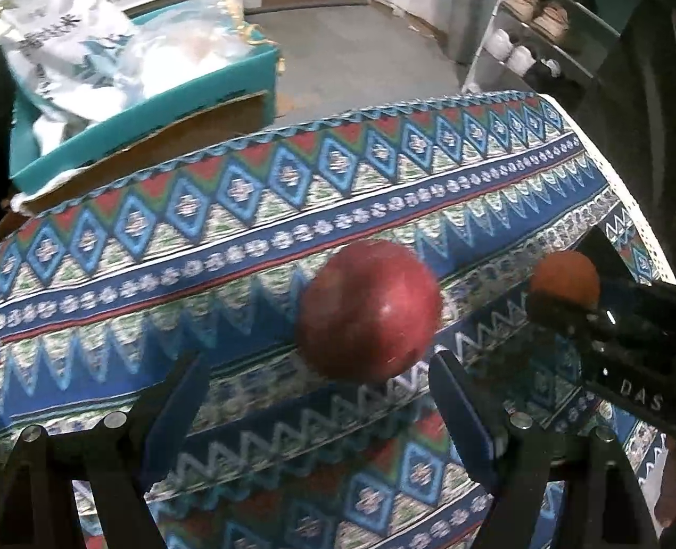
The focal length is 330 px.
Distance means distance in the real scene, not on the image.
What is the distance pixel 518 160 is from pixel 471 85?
0.915m

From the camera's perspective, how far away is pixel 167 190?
7.36 inches

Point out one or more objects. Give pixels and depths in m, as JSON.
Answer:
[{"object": "teal box", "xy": [149, 118], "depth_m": 0.279}, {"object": "red apple", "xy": [369, 312], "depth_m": 0.130}]

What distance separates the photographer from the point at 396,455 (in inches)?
6.46

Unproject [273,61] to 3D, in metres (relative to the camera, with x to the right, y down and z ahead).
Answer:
(-0.074, -0.254, 0.324)

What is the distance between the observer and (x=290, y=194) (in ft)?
0.683

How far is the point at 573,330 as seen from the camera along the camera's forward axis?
12.5 cm

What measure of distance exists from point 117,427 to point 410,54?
137.3 cm

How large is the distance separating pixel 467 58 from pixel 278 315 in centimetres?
134.5

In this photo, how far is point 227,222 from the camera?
0.195 metres

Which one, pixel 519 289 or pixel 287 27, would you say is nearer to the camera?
pixel 519 289

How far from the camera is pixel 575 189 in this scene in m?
0.272

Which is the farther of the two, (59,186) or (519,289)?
(59,186)

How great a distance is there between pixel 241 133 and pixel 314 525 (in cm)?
42.8

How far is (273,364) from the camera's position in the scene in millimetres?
174

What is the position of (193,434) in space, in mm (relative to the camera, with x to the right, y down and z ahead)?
(-74, 85, 145)

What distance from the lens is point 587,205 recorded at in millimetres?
267

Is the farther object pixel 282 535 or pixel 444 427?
pixel 444 427
